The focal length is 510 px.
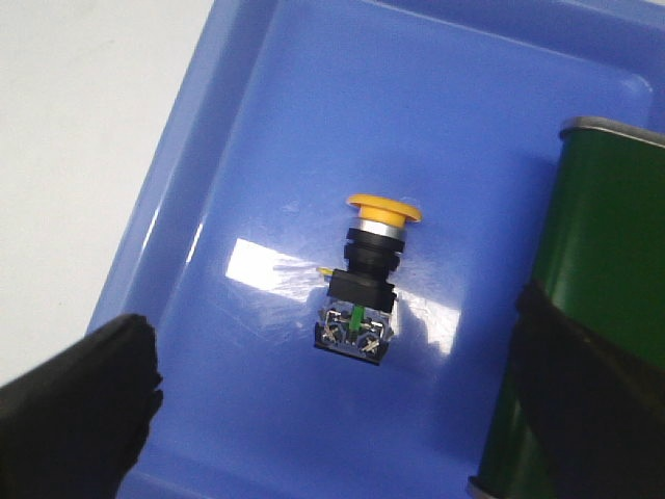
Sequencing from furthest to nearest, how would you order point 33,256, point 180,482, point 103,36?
point 103,36, point 33,256, point 180,482

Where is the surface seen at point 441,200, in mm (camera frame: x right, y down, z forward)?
(59, -14, 280)

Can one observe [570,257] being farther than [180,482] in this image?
No

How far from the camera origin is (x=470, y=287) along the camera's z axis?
0.271m

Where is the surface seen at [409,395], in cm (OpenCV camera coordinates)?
(3.9, 8.7, 26.4)

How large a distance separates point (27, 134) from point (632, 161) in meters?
0.311

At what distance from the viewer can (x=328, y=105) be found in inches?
11.51

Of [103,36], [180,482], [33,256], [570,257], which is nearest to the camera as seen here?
[570,257]

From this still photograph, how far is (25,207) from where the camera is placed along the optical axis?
0.288 m

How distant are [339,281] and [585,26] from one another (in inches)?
7.37

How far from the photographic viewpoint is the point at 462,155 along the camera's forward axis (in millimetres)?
283

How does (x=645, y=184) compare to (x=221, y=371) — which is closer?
(x=645, y=184)

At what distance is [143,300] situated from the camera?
259 mm

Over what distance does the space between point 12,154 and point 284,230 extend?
16.2cm

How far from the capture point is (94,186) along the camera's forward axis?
0.947ft

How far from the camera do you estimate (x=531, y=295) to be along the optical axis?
99 mm

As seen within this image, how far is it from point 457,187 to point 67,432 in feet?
0.784

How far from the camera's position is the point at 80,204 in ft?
0.942

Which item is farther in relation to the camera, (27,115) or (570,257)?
(27,115)

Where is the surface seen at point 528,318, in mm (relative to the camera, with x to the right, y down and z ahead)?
(37, 17, 96)

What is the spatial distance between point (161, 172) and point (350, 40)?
13.3cm

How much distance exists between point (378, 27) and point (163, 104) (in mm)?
132

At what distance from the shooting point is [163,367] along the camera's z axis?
27.1cm
